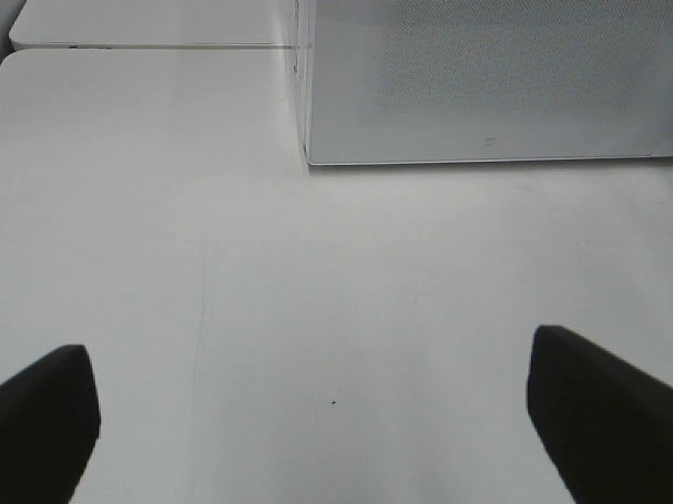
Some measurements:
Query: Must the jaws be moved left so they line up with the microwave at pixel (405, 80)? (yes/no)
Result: No
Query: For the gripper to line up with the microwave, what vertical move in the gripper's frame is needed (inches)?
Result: up by 1.4
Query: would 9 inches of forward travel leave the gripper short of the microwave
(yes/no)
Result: Yes
